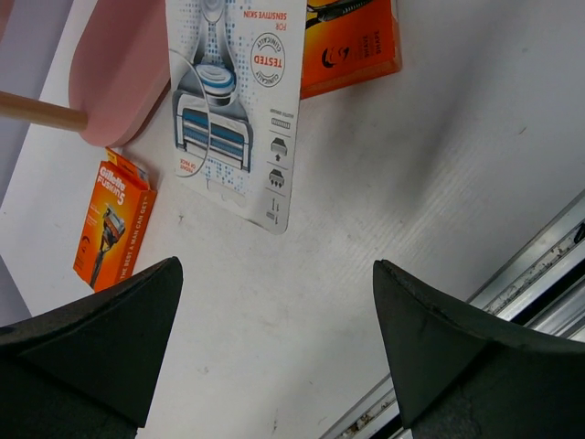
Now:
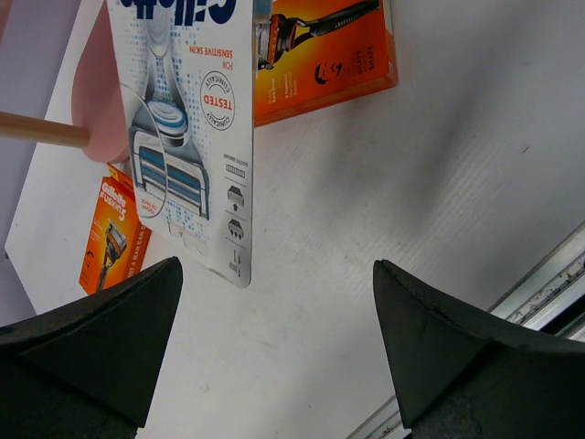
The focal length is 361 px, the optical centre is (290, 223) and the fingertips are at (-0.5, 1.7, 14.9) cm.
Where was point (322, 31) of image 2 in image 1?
[329, 16]
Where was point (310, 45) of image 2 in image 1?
[317, 30]
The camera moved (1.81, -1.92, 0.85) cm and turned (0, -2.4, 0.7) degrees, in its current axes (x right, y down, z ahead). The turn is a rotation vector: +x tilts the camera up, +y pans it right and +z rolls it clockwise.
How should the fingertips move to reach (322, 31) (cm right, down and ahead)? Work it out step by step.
Same point in image 1: (329, 16)
Lens distortion: small
With the camera's turn undone = (329, 16) rotated by (0, 2.4, -0.7) degrees = (342, 14)
Disparity in x = 342 - 322 = 20 px
Pixels from centre = 342 - 290 = 52 px
Depth = (focal length * move right - pixels from centre * move ahead) / disparity = (361 * 1.81 - 52 * 0.85) / 20 = (653.41 - 44.2) / 20 = 609.21 / 20 = 30.5 cm
Right of the camera = (x - centre x) * depth / focal length = (322 - 290) * 30.5 / 361 = 2.7 cm
Down from the camera = (y - centre y) * depth / focal length = (31 - 223) * 30.5 / 361 = -16.2 cm
From the fingertips = (right, down, depth) - fingertips = (2.7, -16.2, 30.5) - (-0.5, 1.7, 14.9) = (3.2, -17.9, 15.6) cm
If I closed now, would that point be between the fingertips? no
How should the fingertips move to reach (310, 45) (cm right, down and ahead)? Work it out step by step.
Same point in image 1: (317, 30)
Lens distortion: small
With the camera's turn undone = (317, 30) rotated by (0, 2.4, -0.7) degrees = (330, 29)
Disparity in x = 330 - 310 = 20 px
Pixels from centre = 330 - 290 = 40 px
Depth = (focal length * move right - pixels from centre * move ahead) / disparity = (361 * 1.81 - 40 * 0.85) / 20 = (653.41 - 34) / 20 = 619.41 / 20 = 31.0 cm
Right of the camera: about 1.7 cm
Down from the camera: about -15.4 cm
From the fingertips = (right, down, depth) - fingertips = (1.7, -15.4, 31.0) - (-0.5, 1.7, 14.9) = (2.2, -17.1, 16.1) cm
If I closed now, would that point be between the fingertips? no
